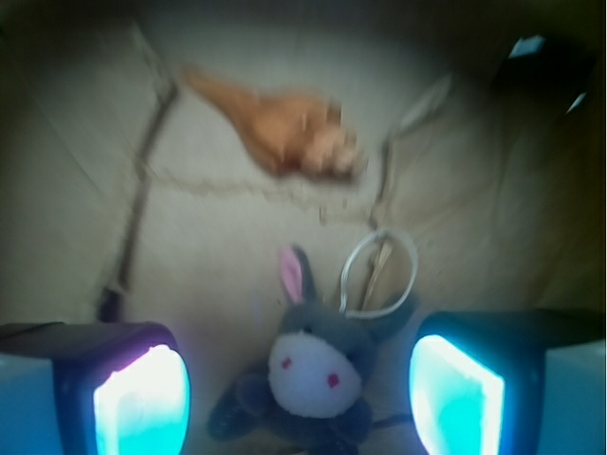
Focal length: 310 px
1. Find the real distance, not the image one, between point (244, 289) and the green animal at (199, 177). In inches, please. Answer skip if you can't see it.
skip
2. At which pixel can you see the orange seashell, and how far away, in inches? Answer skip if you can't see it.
(285, 128), 4.4 inches
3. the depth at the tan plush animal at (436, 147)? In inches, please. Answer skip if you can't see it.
skip
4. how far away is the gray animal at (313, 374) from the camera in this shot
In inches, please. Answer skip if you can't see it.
3.7
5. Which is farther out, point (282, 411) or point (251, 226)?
point (251, 226)
